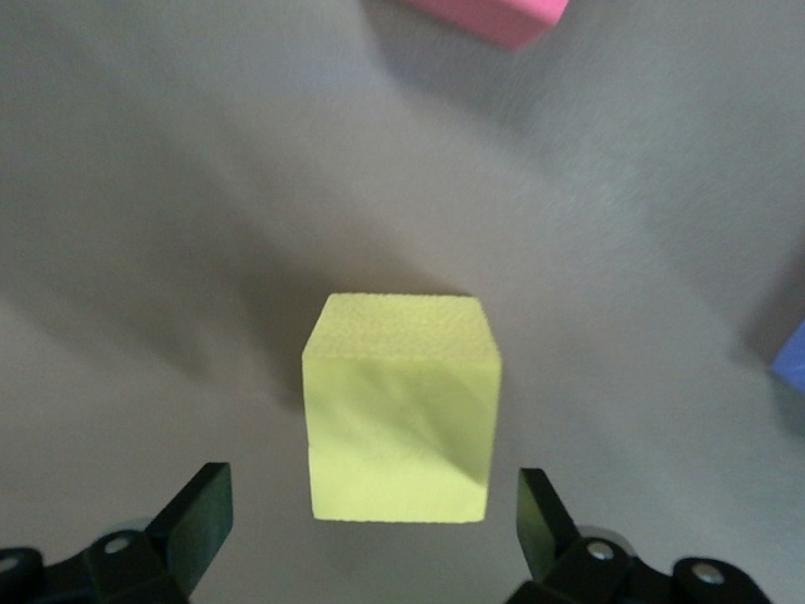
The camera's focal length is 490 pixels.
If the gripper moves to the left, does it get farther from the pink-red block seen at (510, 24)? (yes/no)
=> Yes
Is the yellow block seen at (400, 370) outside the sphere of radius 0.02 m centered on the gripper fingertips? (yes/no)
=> Yes
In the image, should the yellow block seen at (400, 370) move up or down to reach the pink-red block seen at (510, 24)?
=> up
